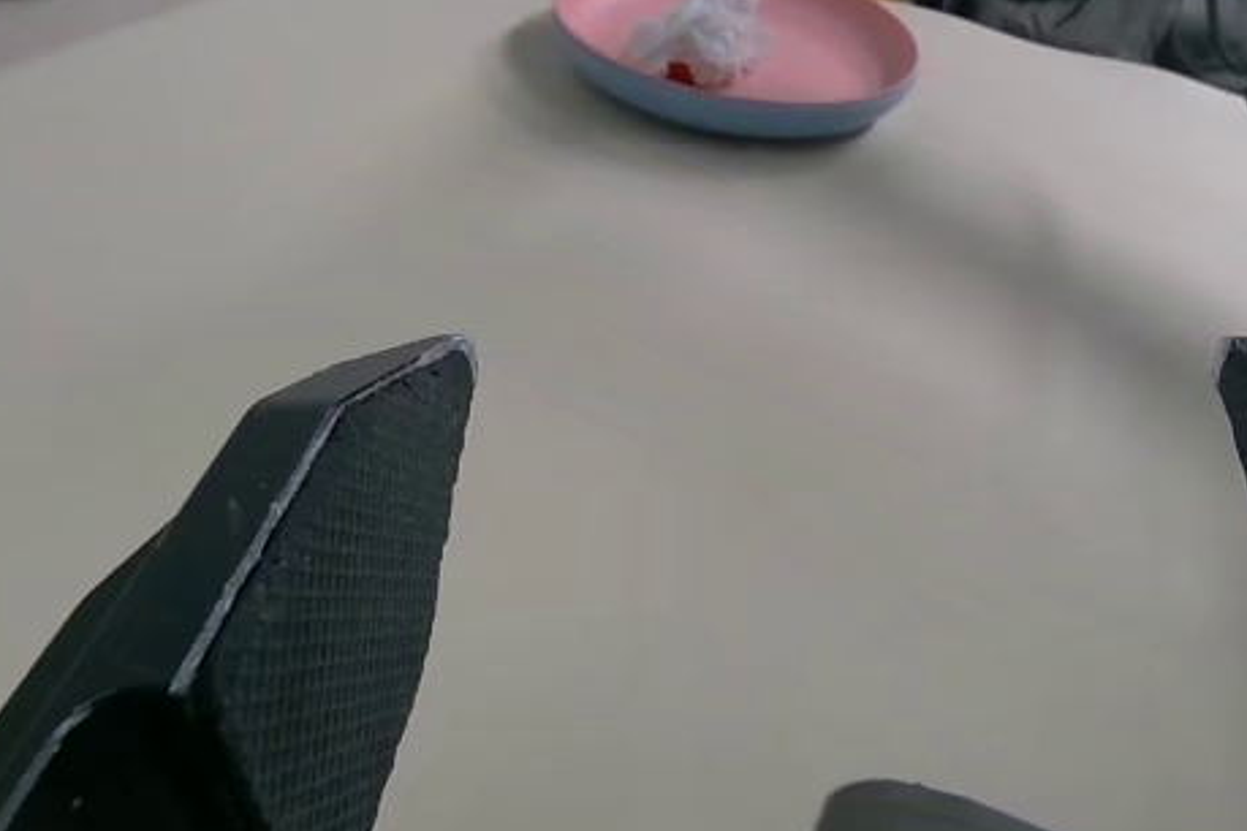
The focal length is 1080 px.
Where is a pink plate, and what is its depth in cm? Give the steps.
Position in the image: (840, 63)
Opposite edges: (556, 8), (911, 79)
Apparent size = sqrt((911 - 556)^2 + (79 - 8)^2) = 362 px
Physical size ≈ 18.3 cm
Depth = focal length * physical size / apparent size = 1080 * 18.3 / 362 = 54.6 cm
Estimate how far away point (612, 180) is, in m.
0.450
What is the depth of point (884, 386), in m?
0.359
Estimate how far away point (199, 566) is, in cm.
6.2
